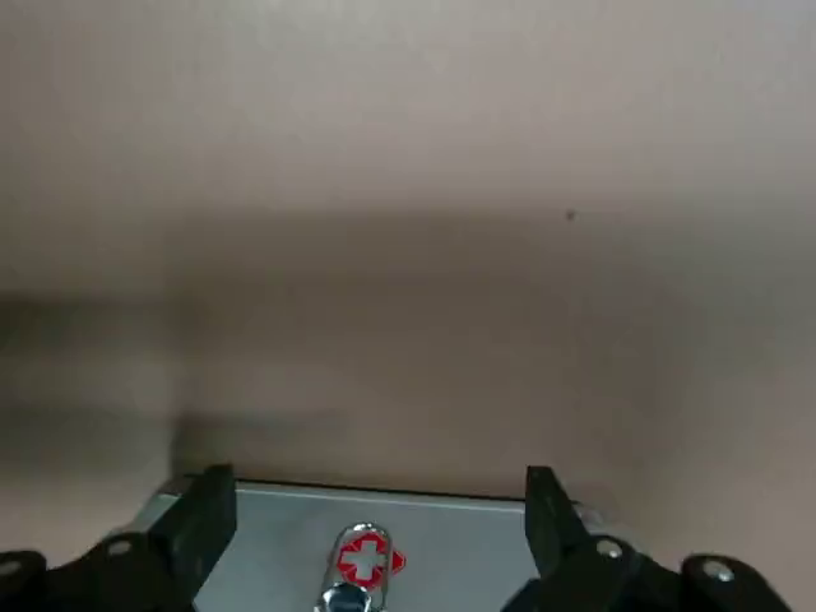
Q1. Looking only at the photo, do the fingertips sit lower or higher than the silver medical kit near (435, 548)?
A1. higher

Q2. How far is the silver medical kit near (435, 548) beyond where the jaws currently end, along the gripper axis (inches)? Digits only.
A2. 2.8

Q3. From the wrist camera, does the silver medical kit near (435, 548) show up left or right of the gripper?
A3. right

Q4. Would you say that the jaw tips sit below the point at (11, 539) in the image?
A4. no

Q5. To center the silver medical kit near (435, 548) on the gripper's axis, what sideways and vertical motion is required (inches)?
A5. 0.8 right, 2.8 down

